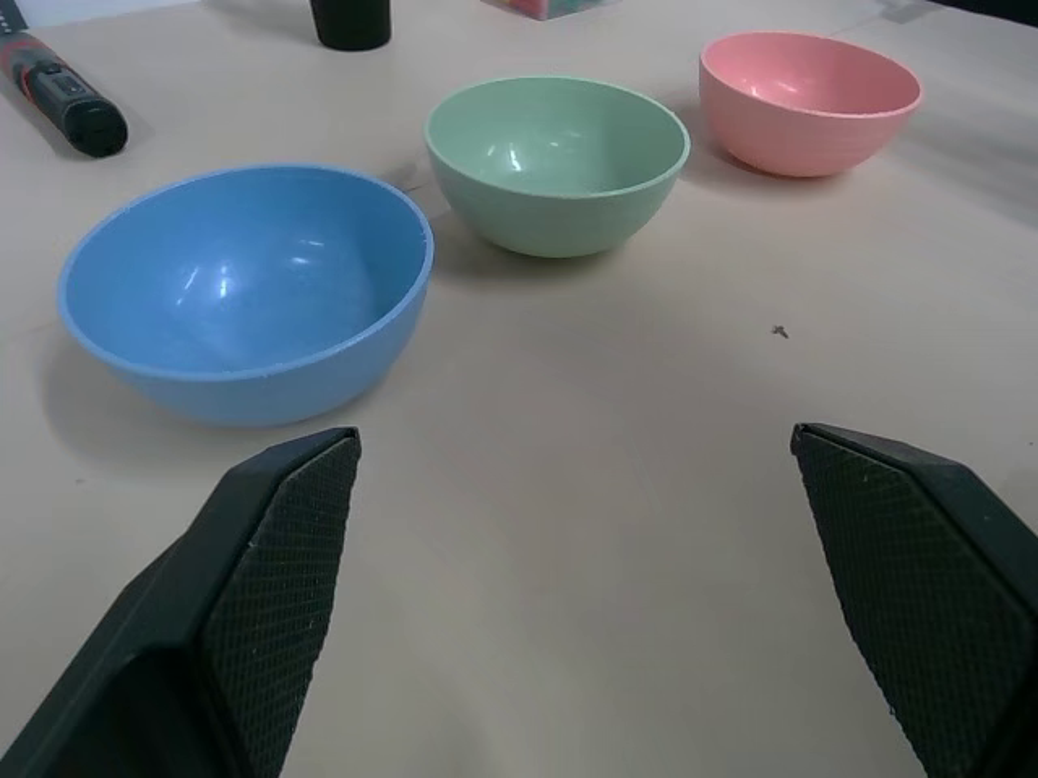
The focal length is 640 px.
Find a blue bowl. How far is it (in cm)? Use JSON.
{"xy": [250, 295], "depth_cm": 28.2}
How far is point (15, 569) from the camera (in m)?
0.20
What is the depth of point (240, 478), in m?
0.08
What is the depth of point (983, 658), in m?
0.06
